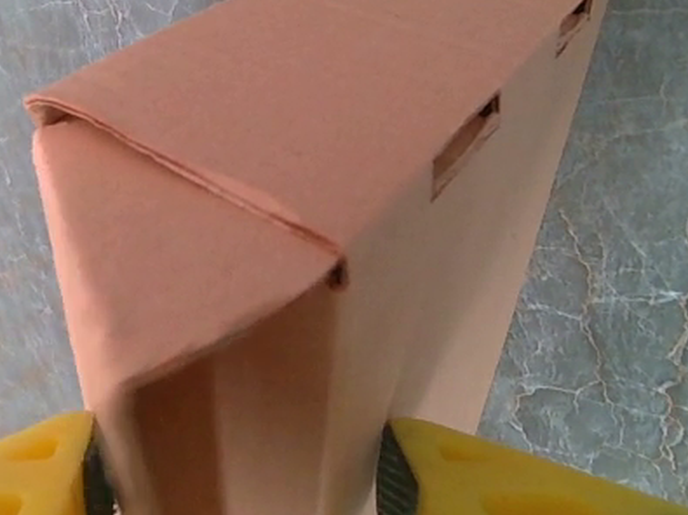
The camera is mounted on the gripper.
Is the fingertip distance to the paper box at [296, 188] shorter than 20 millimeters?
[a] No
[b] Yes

a

